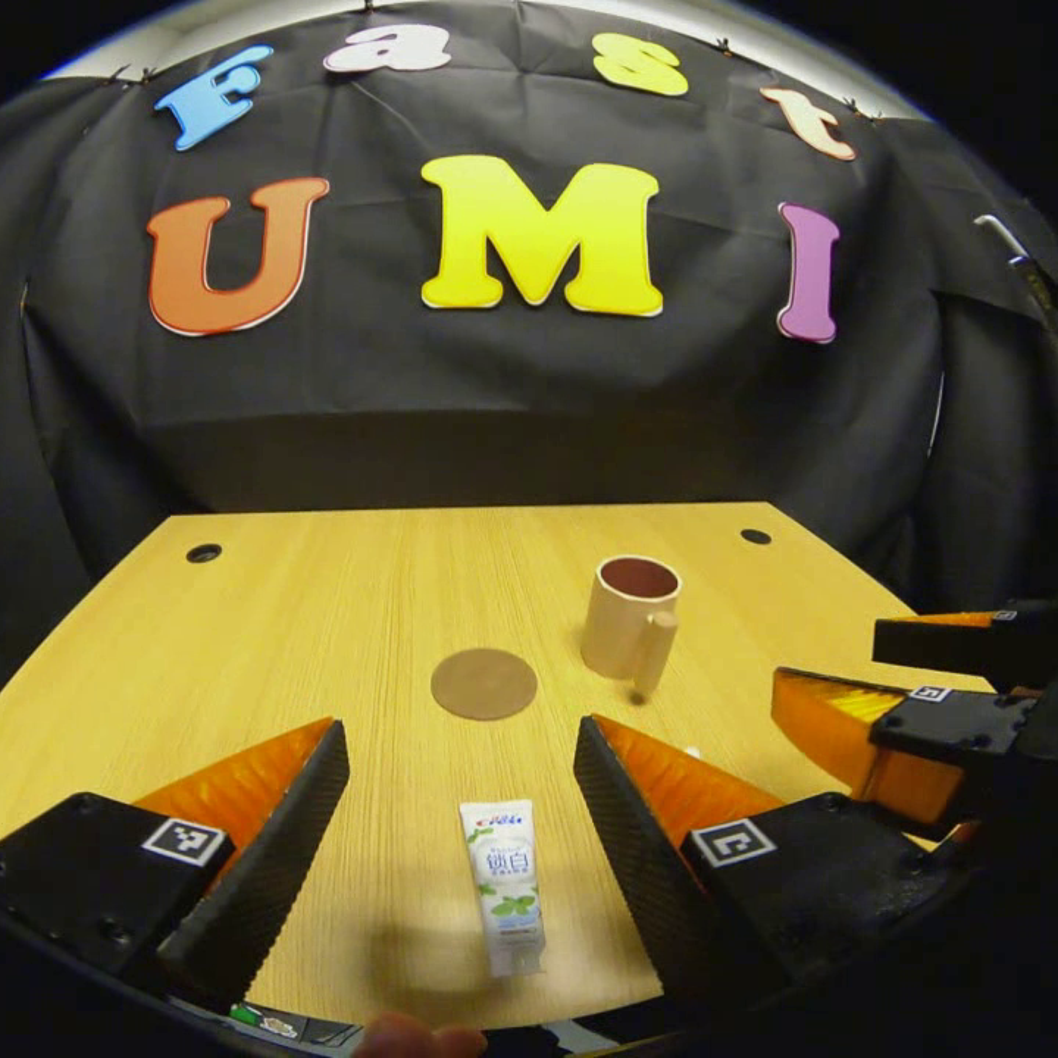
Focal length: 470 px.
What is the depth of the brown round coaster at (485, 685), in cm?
38.7
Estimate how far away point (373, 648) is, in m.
0.406
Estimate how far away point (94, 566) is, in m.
0.642
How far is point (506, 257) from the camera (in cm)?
52.3
